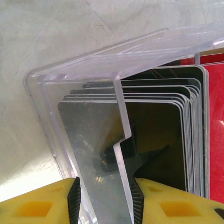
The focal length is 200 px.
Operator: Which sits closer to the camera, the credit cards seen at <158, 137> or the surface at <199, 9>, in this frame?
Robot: credit cards seen at <158, 137>
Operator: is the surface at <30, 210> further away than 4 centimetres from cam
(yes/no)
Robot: Yes
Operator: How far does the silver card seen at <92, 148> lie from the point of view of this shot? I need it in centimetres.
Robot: 8.6
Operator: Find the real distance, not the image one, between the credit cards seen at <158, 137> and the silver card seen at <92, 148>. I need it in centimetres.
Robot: 2.9
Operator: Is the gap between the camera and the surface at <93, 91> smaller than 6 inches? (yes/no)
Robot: Yes
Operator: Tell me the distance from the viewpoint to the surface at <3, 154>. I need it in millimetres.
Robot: 91
